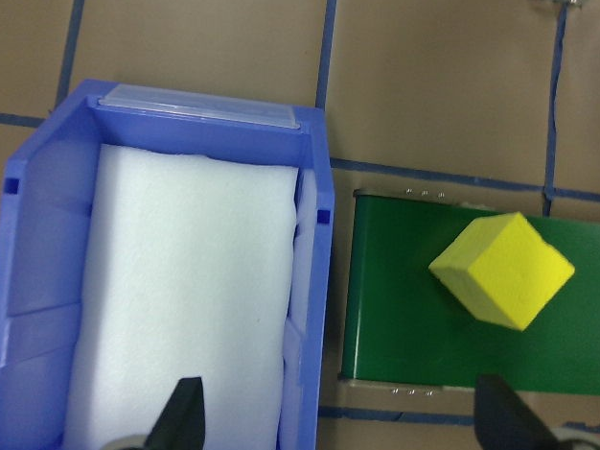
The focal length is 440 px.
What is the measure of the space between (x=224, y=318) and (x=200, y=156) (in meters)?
0.139

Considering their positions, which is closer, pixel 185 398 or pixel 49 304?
pixel 185 398

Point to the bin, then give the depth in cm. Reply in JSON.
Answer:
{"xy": [318, 313], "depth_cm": 27.8}

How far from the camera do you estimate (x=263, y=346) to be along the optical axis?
0.373m

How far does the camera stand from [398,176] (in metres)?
0.436

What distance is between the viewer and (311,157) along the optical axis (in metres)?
0.335

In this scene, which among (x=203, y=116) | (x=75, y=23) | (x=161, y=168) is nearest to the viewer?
(x=203, y=116)

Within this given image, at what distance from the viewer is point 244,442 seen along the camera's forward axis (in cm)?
36.3

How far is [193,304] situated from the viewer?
370mm

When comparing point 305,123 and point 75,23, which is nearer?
point 305,123

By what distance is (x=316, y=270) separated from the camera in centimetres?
28.0

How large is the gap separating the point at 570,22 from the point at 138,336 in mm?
533

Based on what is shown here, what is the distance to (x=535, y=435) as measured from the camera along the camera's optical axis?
0.350 feet

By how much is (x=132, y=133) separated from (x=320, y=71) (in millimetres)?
189

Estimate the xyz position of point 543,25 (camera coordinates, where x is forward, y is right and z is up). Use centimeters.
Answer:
(46.7, 25.8, 21.1)

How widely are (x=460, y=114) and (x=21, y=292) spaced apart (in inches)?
16.02

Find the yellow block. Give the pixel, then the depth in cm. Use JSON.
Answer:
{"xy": [503, 270], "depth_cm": 30.6}

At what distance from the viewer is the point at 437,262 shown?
1.155 ft

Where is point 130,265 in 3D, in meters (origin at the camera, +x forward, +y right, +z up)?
(0.367, -0.140, -0.033)
